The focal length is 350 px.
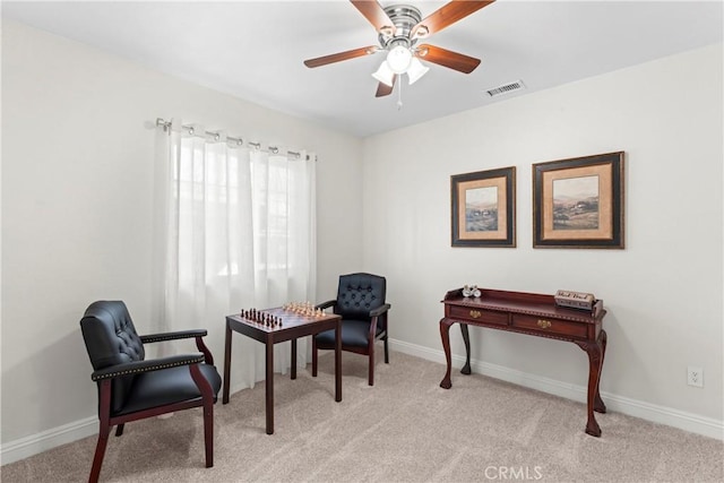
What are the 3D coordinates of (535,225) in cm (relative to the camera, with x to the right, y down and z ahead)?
(152, -14, 305)

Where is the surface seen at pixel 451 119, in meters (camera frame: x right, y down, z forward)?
(0.93, -1.27, 3.61)

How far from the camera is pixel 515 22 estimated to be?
2076 mm

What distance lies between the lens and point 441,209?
12.2 ft

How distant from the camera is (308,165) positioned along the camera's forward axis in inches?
145

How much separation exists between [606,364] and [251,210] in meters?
3.18

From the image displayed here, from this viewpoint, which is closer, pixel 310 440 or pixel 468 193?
pixel 310 440

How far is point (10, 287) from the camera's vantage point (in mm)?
2078

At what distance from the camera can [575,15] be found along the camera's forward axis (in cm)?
201

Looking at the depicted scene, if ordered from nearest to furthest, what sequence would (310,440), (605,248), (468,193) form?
(310,440) → (605,248) → (468,193)

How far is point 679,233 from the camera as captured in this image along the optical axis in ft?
7.96

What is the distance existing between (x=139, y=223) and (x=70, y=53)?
3.84 feet

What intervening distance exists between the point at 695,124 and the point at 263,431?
3614 millimetres

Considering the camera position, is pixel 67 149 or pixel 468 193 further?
pixel 468 193

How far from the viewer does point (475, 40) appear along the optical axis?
227 cm

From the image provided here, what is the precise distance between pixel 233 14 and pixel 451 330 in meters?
3.22

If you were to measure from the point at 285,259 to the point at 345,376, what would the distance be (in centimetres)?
127

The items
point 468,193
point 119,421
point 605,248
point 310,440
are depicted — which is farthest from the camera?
point 468,193

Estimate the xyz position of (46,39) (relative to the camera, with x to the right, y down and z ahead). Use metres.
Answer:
(-1.99, -1.28, 2.20)

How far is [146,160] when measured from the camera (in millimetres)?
2633

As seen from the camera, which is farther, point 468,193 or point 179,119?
point 468,193

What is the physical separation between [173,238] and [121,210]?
0.38m

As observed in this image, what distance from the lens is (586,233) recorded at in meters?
2.78
